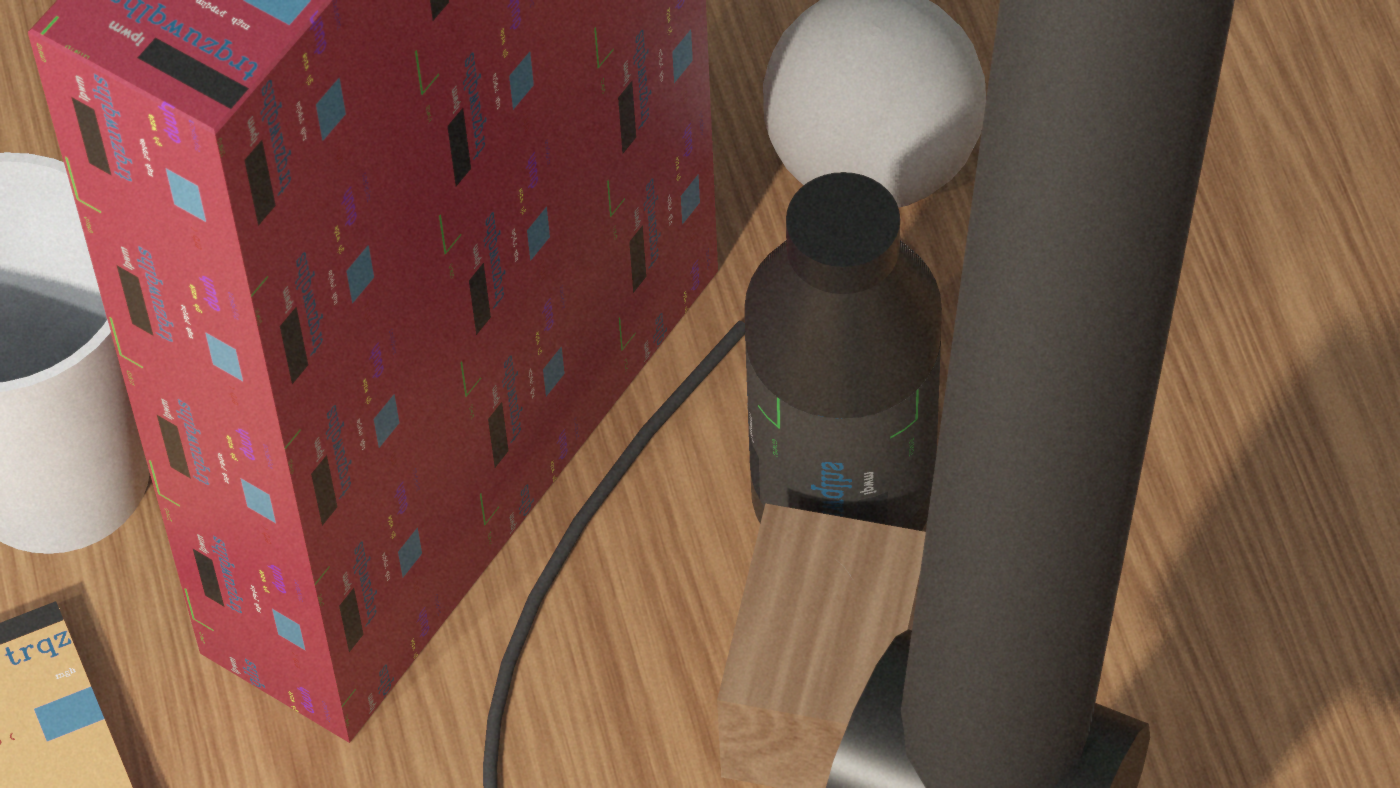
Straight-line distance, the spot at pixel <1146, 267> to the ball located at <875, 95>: 15.0 inches.
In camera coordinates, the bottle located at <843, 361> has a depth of 43.6 inches.
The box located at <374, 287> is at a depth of 40.7 inches.
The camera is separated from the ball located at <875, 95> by 47.5 inches.
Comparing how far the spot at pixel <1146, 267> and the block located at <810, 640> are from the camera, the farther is the block located at <810, 640>.
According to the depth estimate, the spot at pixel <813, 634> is 44.5 inches from the camera.
